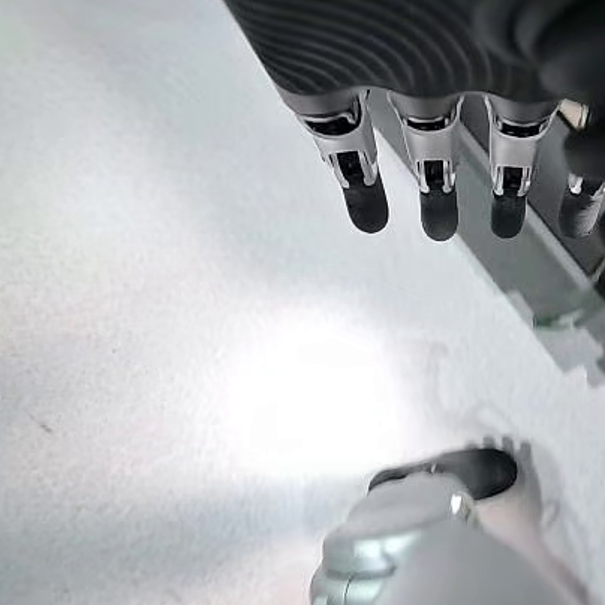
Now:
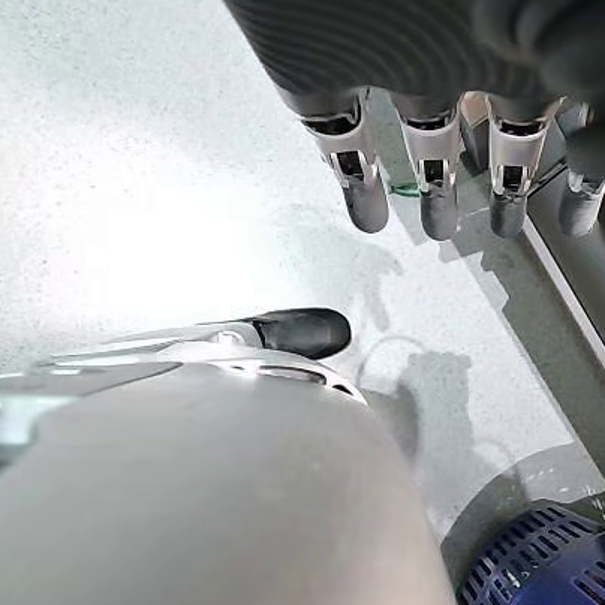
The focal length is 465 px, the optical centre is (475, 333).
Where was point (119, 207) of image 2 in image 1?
[329, 372]
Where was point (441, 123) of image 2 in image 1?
on the gripper
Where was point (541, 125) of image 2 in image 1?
on the gripper
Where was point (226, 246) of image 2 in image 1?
[413, 396]
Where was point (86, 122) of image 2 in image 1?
[306, 306]
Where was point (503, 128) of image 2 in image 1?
on the gripper
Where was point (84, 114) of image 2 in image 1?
[305, 300]
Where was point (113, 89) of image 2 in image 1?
[325, 278]
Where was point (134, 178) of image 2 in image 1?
[341, 347]
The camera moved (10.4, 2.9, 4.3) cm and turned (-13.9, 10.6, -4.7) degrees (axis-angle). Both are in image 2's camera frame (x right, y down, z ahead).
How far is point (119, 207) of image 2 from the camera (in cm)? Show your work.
Same point in image 1: (329, 372)
Lens distortion: small
Without the rotation = (329, 372) rotated by (13.9, -10.6, 4.7) degrees = (226, 240)
Disparity in x = 226 − 119 = 107 px
Pixels from centre = 226 − 475 = -249 px
Depth = (focal length × move right − pixels from centre × move ahead) ÷ disparity = (465 × 10.4 − (-249) × 4.3) ÷ 107 = (4836 − (-1070.7)) ÷ 107 = 5906.7 ÷ 107 = 55.2 cm
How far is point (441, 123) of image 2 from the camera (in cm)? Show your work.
Same point in image 1: it moves with the camera, so can't triangulate
Estimated depth ≈ 15.9 cm
